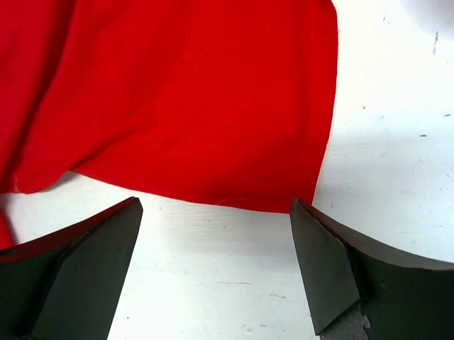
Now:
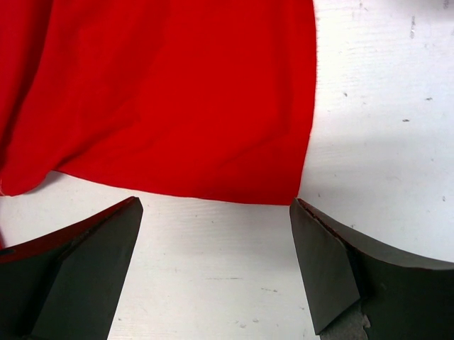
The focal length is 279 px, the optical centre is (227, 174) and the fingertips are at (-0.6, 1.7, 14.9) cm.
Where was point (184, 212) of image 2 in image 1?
[197, 217]
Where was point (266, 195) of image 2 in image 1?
[279, 204]
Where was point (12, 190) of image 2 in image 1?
[27, 188]
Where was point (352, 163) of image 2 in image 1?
[367, 176]
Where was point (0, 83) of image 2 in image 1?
[19, 83]
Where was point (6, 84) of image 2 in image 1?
[25, 84]
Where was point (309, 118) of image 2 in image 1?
[326, 130]
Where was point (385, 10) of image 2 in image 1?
[409, 25]
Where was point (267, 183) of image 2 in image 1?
[282, 192]
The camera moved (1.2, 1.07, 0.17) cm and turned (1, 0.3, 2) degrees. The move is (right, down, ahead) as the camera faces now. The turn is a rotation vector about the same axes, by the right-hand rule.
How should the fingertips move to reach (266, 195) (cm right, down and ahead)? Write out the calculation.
In image 1: (279, 204)
Lens distortion: small
Without the rotation = (279, 204) rotated by (-1, -0.3, -2) degrees = (279, 207)
Disparity in x = 279 - 266 = 13 px
Pixels from centre = 279 - 227 = 52 px
Depth = (focal length * move right - pixels from centre * move ahead) / disparity = (279 * 1.2 - 52 * 0.17) / 13 = (334.8 - 8.84) / 13 = 325.96 / 13 = 25.1 cm
Right of the camera = (x - centre x) * depth / focal length = (266 - 227) * 25.1 / 279 = 3.5 cm
Down from the camera = (y - centre y) * depth / focal length = (195 - 174) * 25.1 / 279 = 1.9 cm
From the fingertips = (right, down, depth) - fingertips = (3.5, 1.9, 25.1) - (-0.6, 1.7, 14.9) = (4.1, 0.2, 10.2) cm
Between the fingers? no
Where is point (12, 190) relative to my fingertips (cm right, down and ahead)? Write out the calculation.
In image 1: (27, 188)
Lens distortion: small
Without the rotation = (27, 188) rotated by (-1, -0.3, -2) degrees = (25, 200)
Disparity in x = 25 - 12 = 13 px
Pixels from centre = 25 - 227 = -202 px
Depth = (focal length * move right - pixels from centre * move ahead) / disparity = (279 * 1.2 - (-202) * 0.17) / 13 = (334.8 - (-34.34)) / 13 = 369.14 / 13 = 28.4 cm
Right of the camera: about -22.2 cm
Down from the camera: about 1.6 cm
From the fingertips = (right, down, depth) - fingertips = (-22.2, 1.6, 28.4) - (-0.6, 1.7, 14.9) = (-21.6, -0.1, 13.5) cm
Between the fingers? no
